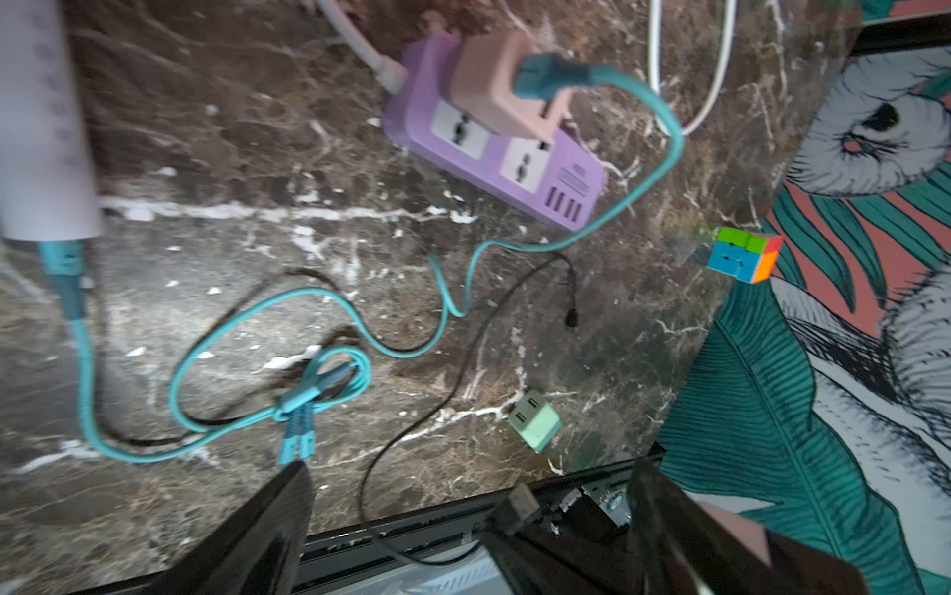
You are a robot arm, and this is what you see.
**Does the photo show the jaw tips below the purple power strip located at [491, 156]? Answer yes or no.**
Yes

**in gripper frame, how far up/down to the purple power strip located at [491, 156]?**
6.5 centimetres up

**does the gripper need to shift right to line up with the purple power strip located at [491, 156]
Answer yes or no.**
Yes

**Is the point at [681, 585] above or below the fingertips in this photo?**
Below

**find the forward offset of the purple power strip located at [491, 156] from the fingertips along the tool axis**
13.8 centimetres

